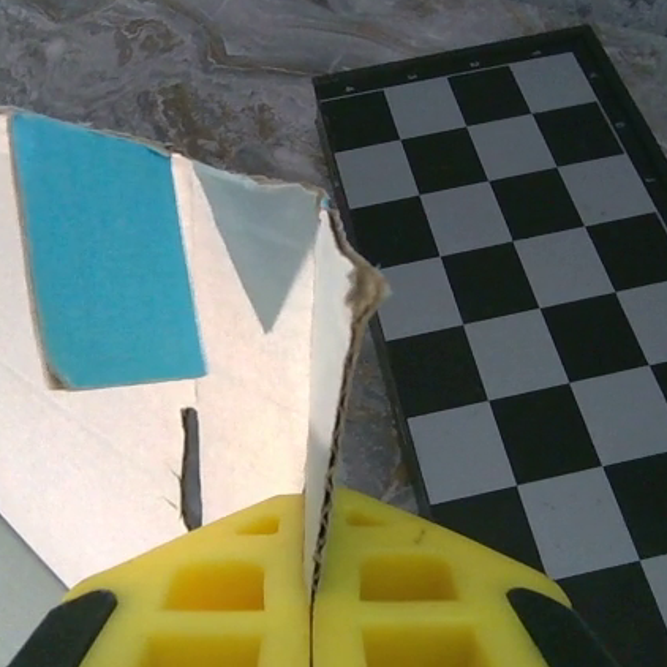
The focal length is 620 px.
Would you need to slide right to line up with the checkerboard at pixel (598,403)?
a) Yes b) No
a
what's the forward distance to the checkerboard at pixel (598,403) from the fingertips along the tool axis
a) 17 centimetres b) 57 centimetres c) 9 centimetres d) 31 centimetres
a
